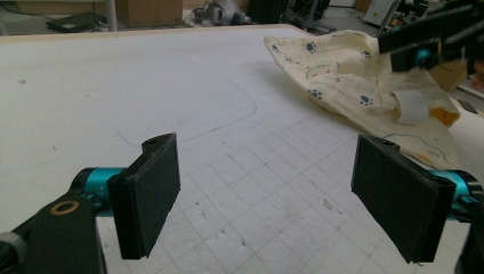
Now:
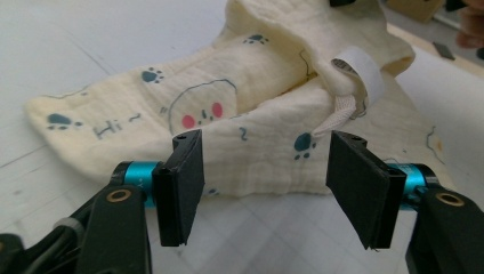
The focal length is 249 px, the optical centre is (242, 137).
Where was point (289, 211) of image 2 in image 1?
hidden
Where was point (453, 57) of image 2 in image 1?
[476, 111]
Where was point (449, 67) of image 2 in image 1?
[472, 115]
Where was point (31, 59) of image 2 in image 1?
[201, 82]
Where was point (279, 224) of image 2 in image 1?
hidden
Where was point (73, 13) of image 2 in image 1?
[212, 59]
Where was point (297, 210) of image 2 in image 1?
hidden
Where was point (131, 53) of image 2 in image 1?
[253, 84]
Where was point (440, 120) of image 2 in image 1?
[466, 146]
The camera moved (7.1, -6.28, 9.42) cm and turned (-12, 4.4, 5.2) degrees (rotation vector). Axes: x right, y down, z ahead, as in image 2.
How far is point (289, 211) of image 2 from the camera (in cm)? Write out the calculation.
In image 1: hidden, so can't triangulate
Estimated depth ≈ 13.6 cm
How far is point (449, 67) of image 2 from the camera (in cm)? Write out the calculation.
In image 1: (472, 115)
Lens distortion: small
With the camera's turn undone = (472, 115) rotated by (12, -4.4, -5.2) degrees = (444, 44)
Disparity in y = 44 - 67 = -23 px
Pixels from centre = 44 - 137 = -93 px
Depth = (focal length · move down - pixels from centre · move ahead) / disparity = (249 · (-6.28) - (-93) · 9.42) / (-23) = (-1563.72 - (-876.06)) / (-23) = -687.66 / (-23) = 29.9 cm
